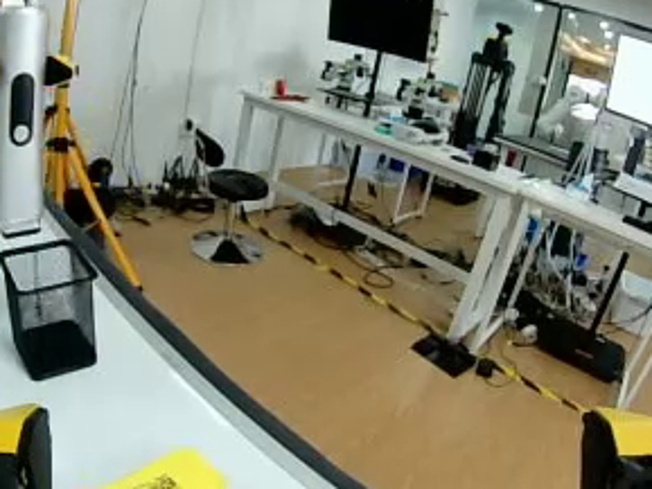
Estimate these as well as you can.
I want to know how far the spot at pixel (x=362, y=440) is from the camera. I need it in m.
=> About 1.400 m.
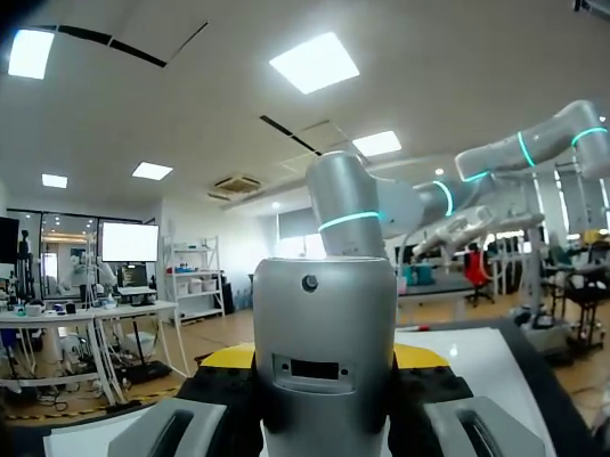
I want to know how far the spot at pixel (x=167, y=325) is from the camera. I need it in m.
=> About 3.815 m.
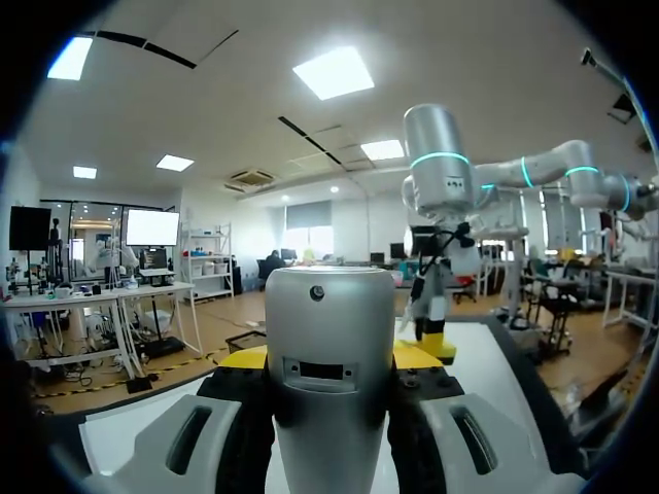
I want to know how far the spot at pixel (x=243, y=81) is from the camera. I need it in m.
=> About 1.467 m.
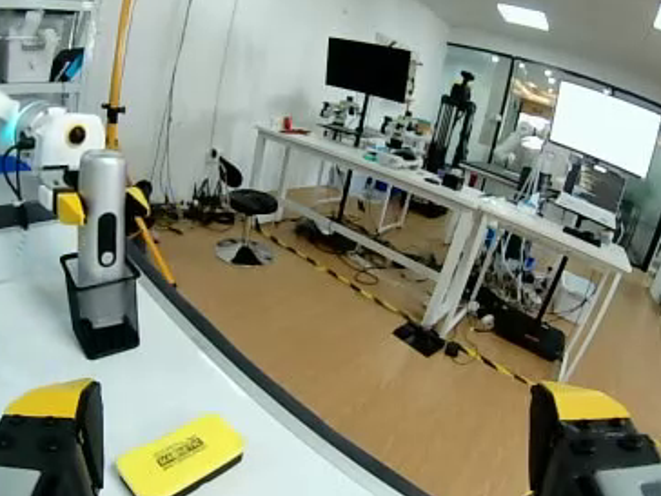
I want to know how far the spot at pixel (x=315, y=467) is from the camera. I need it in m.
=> About 0.313 m.
